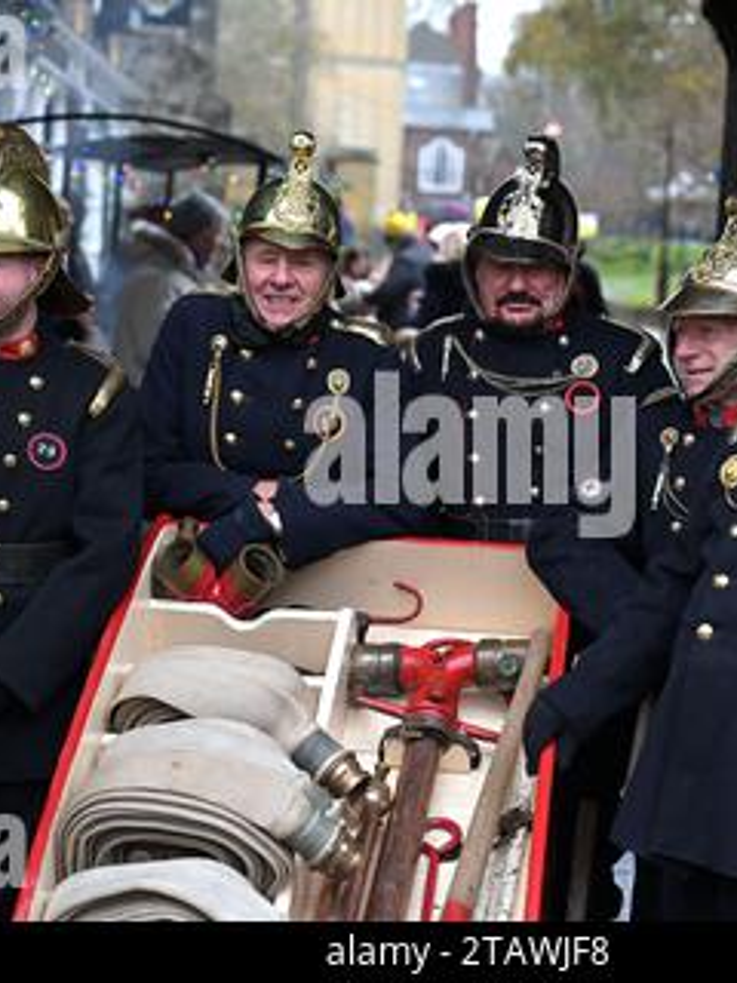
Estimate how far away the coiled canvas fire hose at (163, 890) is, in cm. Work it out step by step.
Endpoints: (41, 914), (285, 916)
Actual span ≈ 40.4 cm
Span in pixels = sqrt((285 - 41)^2 + (916 - 914)^2) = 244 px
Focal length ≈ 1890 px
Depth = focal length * actual span / span in pixels = 1890 * 40.4 / 244 = 312.9 cm
